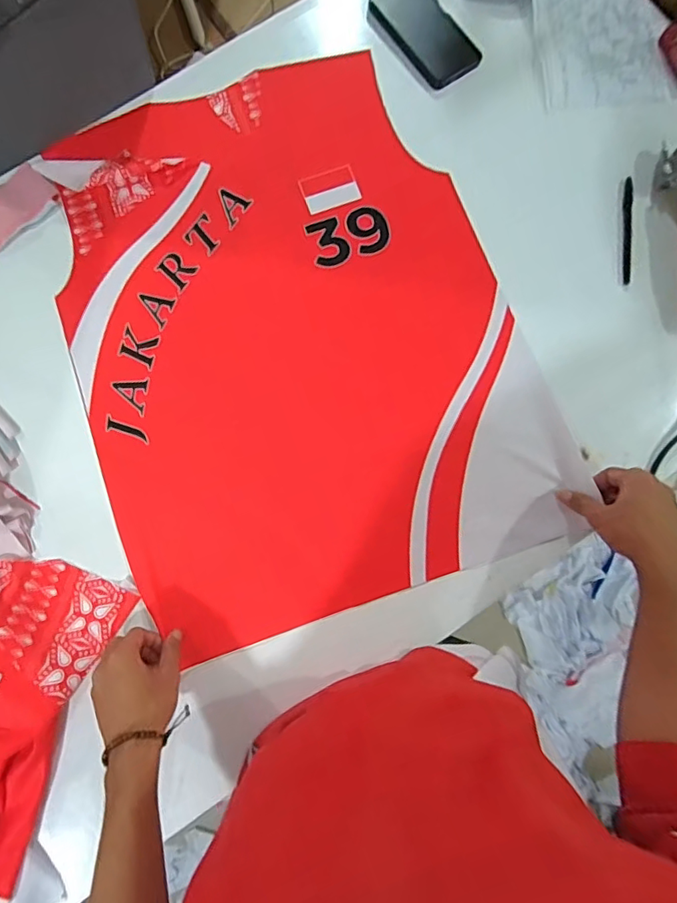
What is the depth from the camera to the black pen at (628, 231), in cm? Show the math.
Edges: (628, 176), (626, 286)
Actual size across the line of sight ≈ 14.2 cm
Apparent size = √((628 - 626)² + (286 - 176)²) = 110 px
Focal length ≈ 510 px
Distance from the camera = focal length · actual size / apparent size = 510 · 14.2 / 110 = 65.8 cm
